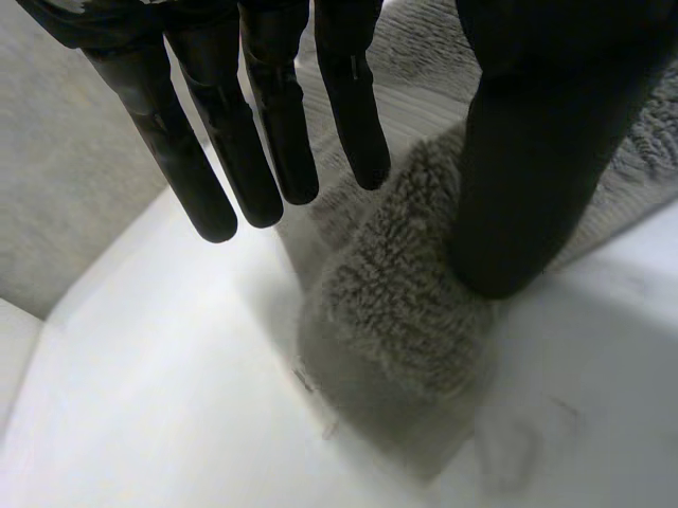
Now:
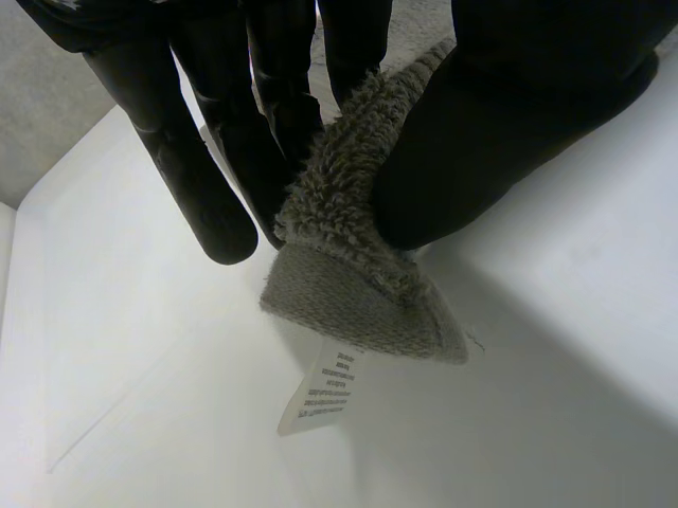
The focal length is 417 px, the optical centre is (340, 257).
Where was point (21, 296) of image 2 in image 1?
[18, 443]
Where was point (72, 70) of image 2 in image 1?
[113, 163]
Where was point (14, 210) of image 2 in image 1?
[41, 321]
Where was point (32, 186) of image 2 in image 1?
[65, 293]
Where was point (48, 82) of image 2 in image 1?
[87, 177]
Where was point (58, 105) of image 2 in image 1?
[97, 201]
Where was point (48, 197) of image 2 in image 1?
[77, 304]
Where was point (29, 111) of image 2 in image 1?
[66, 210]
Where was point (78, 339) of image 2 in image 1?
out of view
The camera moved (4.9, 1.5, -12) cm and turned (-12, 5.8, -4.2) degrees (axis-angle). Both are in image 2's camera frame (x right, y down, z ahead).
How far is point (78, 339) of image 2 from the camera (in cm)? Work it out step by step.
In image 1: out of view, so can't triangulate
Estimated depth ≈ 31.7 cm
